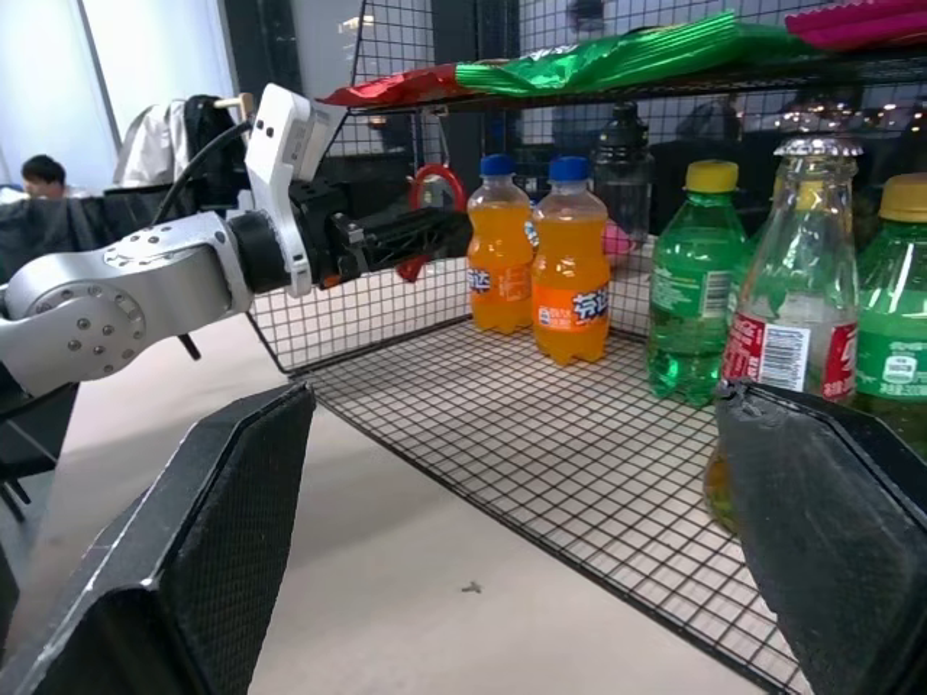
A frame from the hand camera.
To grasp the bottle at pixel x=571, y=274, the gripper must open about 0.056m.
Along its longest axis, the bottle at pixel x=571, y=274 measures 0.156m.
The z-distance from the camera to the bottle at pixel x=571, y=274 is 0.440m.
